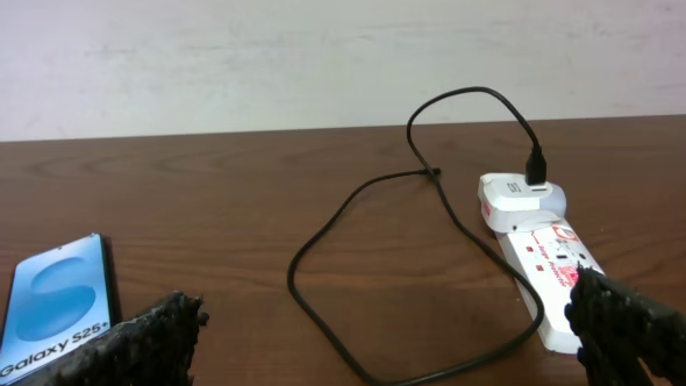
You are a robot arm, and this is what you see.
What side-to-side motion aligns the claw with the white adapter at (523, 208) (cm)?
About 13.2 cm to the right, I think.
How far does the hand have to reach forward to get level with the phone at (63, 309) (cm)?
Approx. 16.2 cm.
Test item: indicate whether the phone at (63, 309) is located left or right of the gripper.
I'm going with left.
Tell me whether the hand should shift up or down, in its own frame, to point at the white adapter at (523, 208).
You'd move down.
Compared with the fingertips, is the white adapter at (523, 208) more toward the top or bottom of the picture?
The white adapter at (523, 208) is nearer the top of the picture than the fingertips.
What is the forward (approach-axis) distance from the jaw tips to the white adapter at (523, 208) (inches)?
8.4 in ahead.
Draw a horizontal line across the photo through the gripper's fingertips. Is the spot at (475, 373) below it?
Yes.
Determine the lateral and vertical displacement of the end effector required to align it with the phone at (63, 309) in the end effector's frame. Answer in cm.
Move the gripper 25.3 cm to the left and 15.6 cm down.
